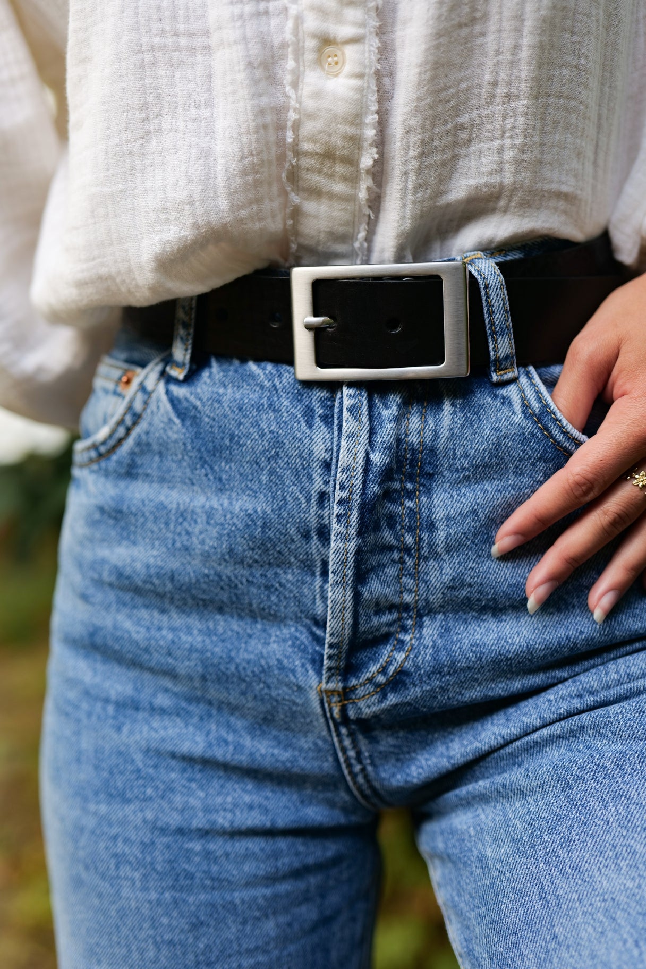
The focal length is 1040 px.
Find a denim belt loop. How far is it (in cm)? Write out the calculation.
Location: (495, 316)
Edges: (481, 252), (509, 382)
Span in pixels = √((509 - 481)² + (382 - 252)²) = 133 px
Real span ≈ 6.2 cm
Distance from the camera = focal length × real span / span in pixels = 1040 × 6.2 / 133 = 48.5 cm
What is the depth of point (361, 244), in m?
0.496
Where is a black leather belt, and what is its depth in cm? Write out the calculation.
Location: (397, 314)
Edges: (130, 325), (626, 279)
Span in pixels = √((626 - 130)² + (325 - 279)²) = 498 px
Real span ≈ 23.7 cm
Distance from the camera = focal length × real span / span in pixels = 1040 × 23.7 / 498 = 49.5 cm
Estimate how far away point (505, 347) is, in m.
0.485
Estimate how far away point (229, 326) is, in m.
0.515
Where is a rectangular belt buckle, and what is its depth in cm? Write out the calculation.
Location: (363, 272)
Edges: (294, 323), (468, 319)
Span in pixels = √((468 - 294)² + (323 - 319)²) = 174 px
Real span ≈ 8.0 cm
Distance from the camera = focal length × real span / span in pixels = 1040 × 8.0 / 174 = 47.8 cm
